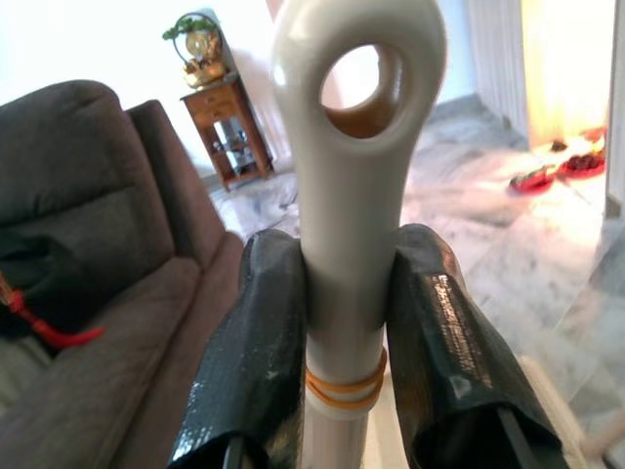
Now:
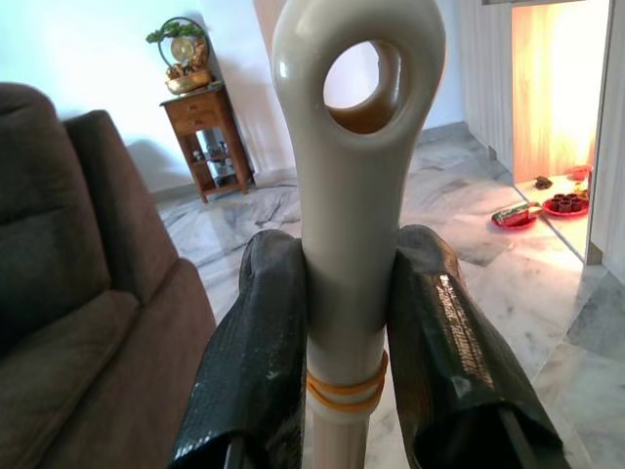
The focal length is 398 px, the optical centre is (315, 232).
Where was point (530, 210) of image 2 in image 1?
[547, 172]
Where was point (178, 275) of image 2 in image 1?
[228, 245]
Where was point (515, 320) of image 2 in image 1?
[538, 274]
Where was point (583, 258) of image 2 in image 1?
[602, 212]
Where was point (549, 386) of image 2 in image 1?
[574, 327]
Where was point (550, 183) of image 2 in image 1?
[566, 146]
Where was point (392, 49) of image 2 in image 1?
on the gripper
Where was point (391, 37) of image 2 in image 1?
on the gripper
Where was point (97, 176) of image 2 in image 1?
[158, 156]
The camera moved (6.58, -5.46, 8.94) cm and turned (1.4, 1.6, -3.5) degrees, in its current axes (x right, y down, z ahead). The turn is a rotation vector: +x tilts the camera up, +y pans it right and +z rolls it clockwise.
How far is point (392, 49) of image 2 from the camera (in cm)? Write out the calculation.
Match in image 1: it moves with the camera, so can't triangulate
Estimated depth ≈ 6.3 cm
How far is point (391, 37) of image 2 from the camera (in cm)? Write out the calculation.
Match in image 1: it moves with the camera, so can't triangulate
Estimated depth ≈ 6.1 cm
